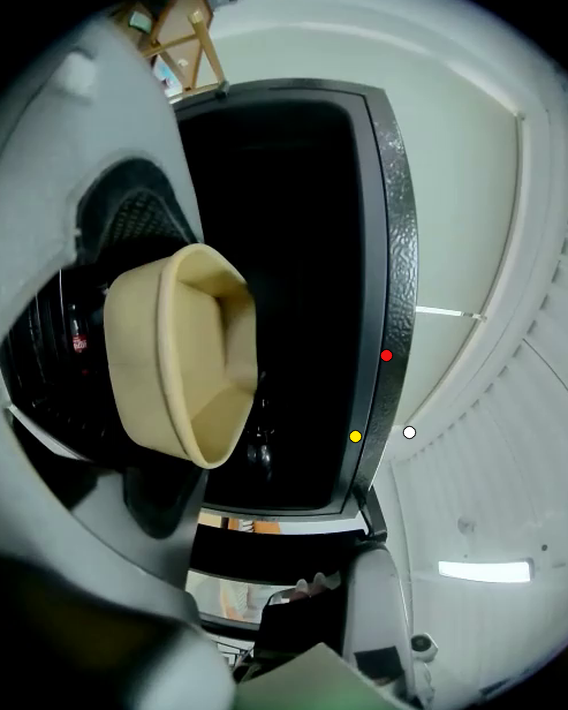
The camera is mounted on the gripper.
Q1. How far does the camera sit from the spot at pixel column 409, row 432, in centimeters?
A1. 200.8

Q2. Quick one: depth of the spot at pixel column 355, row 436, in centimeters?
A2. 10.8

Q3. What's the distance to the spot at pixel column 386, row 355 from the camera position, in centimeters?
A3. 9.0

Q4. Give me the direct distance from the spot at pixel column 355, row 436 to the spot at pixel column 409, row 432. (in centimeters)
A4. 276.6

